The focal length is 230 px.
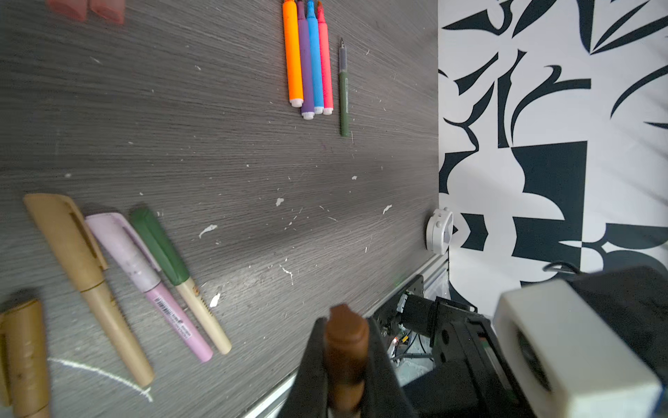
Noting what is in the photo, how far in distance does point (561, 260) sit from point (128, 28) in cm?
80.7

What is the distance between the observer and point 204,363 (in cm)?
20.5

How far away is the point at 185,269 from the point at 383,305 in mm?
340

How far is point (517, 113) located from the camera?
22.52 inches

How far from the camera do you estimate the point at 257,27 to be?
0.765ft

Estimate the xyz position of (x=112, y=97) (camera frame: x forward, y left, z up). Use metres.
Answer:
(0.157, 0.155, 0.064)

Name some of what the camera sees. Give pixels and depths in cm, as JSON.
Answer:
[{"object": "uncapped olive pen", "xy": [343, 91], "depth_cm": 32.5}, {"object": "green cap", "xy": [176, 267], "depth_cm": 17.6}]

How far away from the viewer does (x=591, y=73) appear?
1.593 feet

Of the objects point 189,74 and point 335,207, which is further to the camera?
point 335,207

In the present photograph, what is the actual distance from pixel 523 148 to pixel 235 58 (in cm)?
65.0

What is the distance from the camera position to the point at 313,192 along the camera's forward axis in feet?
0.972

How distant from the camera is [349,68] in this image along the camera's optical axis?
344 mm

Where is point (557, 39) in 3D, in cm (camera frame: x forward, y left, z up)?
(51.3, -47.5, 32.9)

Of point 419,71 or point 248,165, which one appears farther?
point 419,71

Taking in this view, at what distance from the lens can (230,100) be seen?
0.216 m

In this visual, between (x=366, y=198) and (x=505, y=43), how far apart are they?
0.540m

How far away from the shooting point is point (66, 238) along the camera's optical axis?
5.38 inches

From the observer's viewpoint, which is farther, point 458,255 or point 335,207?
point 458,255
